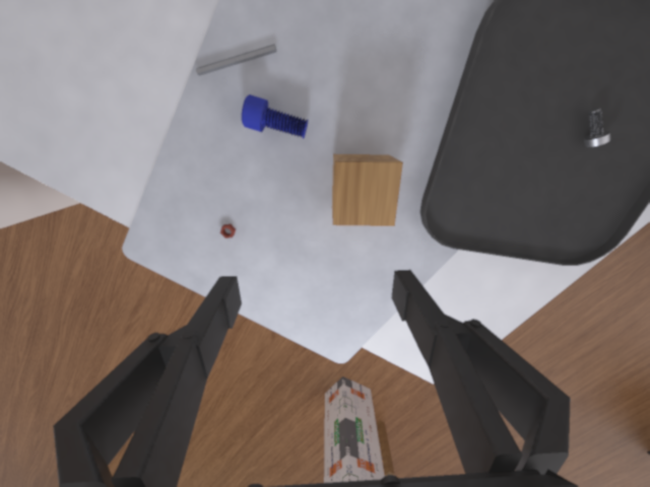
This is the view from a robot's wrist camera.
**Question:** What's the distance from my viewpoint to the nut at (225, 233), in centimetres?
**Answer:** roughly 33.3 cm

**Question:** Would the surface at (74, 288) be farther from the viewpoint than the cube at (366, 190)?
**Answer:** yep

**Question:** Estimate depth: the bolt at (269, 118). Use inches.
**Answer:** roughly 10.3 in

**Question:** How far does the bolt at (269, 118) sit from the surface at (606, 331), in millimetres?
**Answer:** roughly 1972 mm

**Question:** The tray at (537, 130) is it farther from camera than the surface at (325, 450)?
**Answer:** nope

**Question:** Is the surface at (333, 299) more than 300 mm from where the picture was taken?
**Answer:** yep

